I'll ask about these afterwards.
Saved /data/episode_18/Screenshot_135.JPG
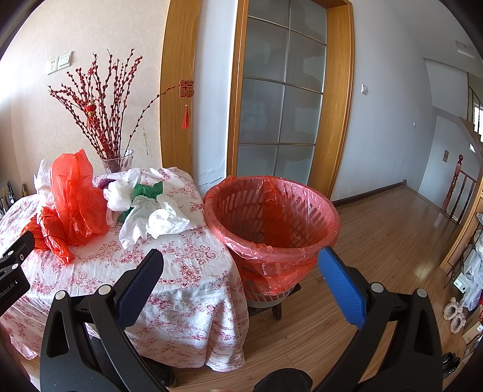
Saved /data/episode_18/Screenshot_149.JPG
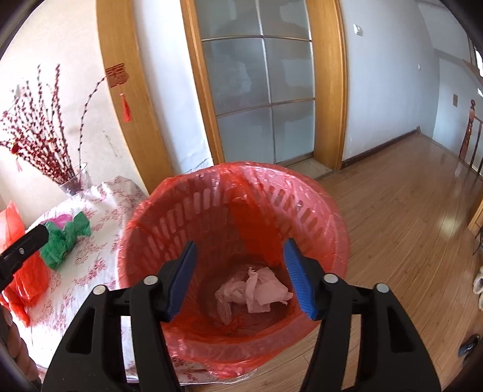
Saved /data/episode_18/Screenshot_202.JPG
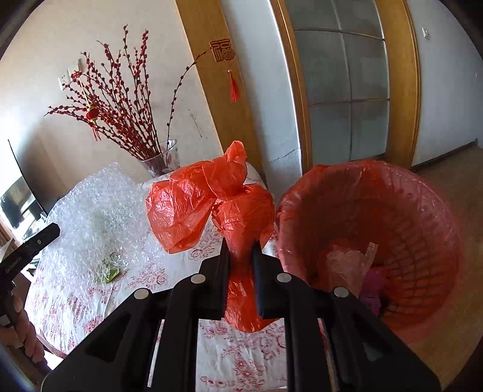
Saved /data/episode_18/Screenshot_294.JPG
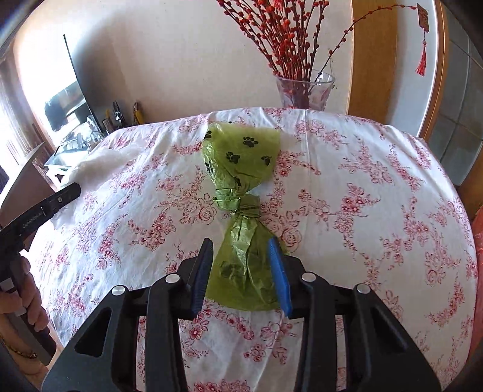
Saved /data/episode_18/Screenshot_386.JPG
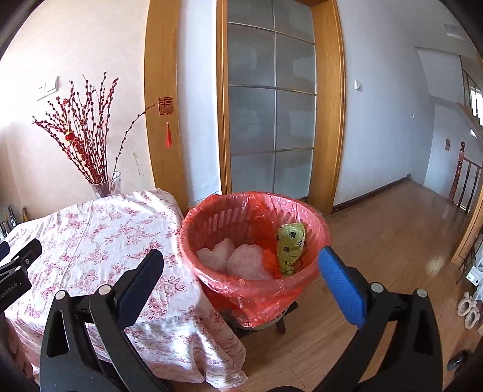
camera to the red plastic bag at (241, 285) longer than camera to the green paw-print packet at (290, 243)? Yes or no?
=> No
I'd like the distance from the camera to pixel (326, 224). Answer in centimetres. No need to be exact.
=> 33cm
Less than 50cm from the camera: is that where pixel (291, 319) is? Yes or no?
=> No
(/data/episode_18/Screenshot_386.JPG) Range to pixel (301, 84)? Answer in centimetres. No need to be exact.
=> 130cm
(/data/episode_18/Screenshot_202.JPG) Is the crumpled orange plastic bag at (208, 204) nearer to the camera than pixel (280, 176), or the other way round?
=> The crumpled orange plastic bag at (208, 204)
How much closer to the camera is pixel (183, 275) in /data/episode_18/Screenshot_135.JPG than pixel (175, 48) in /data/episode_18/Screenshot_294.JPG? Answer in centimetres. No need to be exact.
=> 31cm
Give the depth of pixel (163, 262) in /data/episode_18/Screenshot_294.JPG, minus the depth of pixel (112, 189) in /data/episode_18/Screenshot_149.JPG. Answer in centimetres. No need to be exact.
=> -18cm
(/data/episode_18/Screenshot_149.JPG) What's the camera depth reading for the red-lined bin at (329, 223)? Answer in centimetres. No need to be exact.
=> 20cm
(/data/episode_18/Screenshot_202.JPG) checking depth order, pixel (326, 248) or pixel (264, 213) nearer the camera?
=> Pixel (264, 213)
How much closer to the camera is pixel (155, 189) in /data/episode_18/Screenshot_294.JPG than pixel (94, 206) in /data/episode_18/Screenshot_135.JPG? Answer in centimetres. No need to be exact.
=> 6cm
